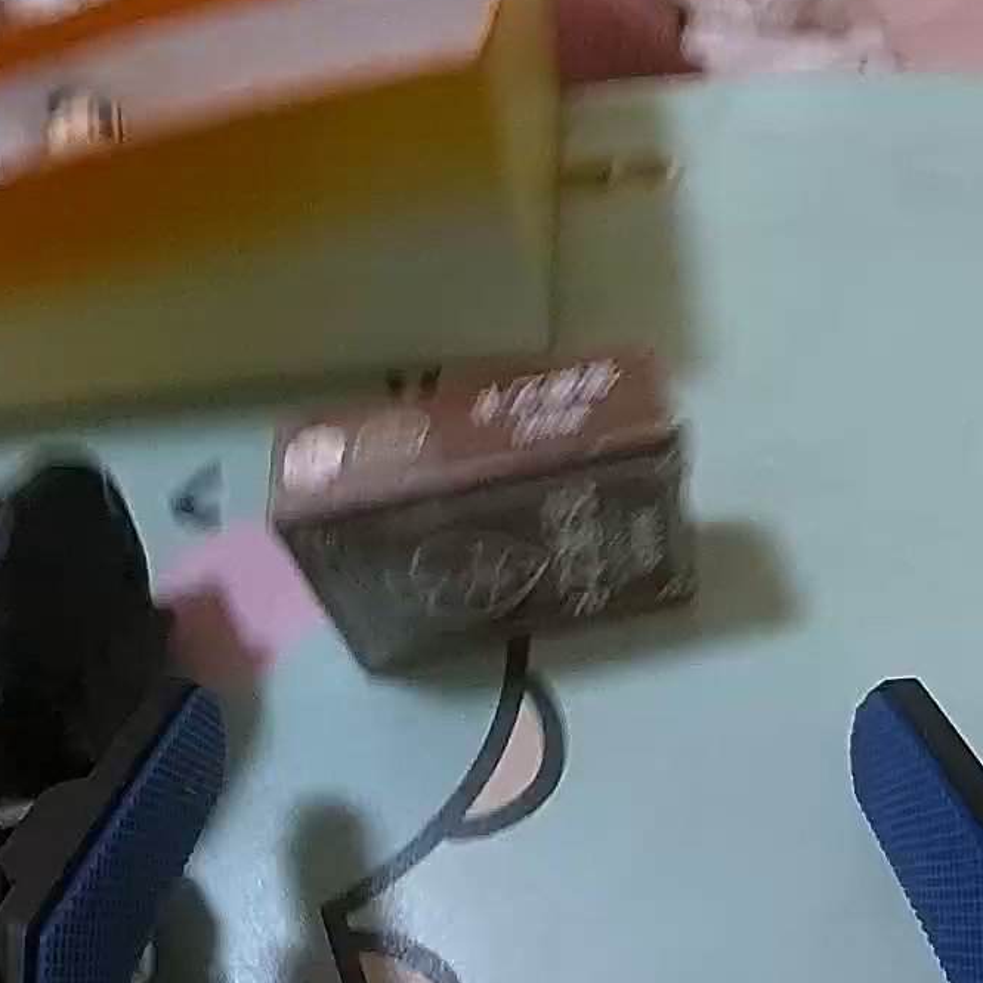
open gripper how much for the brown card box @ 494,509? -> 5.2 cm
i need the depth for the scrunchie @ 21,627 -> 11.0 cm
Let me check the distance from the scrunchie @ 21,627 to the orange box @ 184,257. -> 7.9 cm
